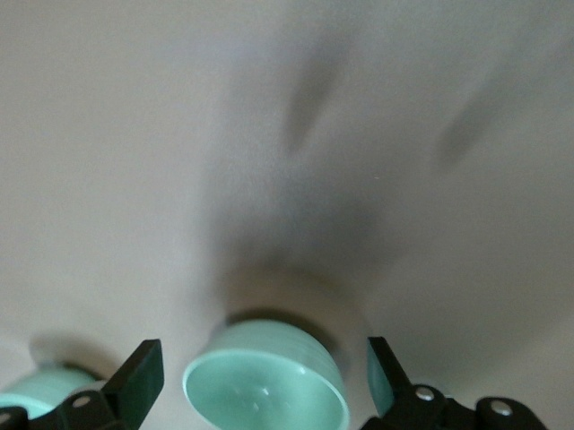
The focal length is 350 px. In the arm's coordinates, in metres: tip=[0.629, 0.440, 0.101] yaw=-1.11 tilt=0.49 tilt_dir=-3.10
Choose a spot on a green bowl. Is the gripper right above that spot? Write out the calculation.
Green bowl: at (264, 376)
Spot straight below the gripper: (302, 227)
Offset right in the picture ≈ -0.027 m
Offset up in the picture ≈ -0.144 m
Picture right, in the arm's axes = (cos(yaw), sin(yaw)) = (cos(-1.11), sin(-1.11)) = (0.445, -0.896)
Picture up, in the arm's axes = (-sin(yaw), cos(yaw)) = (0.896, 0.445)
Move = offset right × picture right + offset up × picture up = -0.027 × (0.445, -0.896) + (-0.144) × (0.896, 0.445) = (-0.141, -0.040) m
Goal = tip + move = (0.629, 0.440) + (-0.141, -0.040) = (0.488, 0.400) m
Distance to move = √((-0.141)² + (-0.040)²) = 0.147 m
Lined up (within 0.02 m)? 0.147 ≥ 0.02, so no
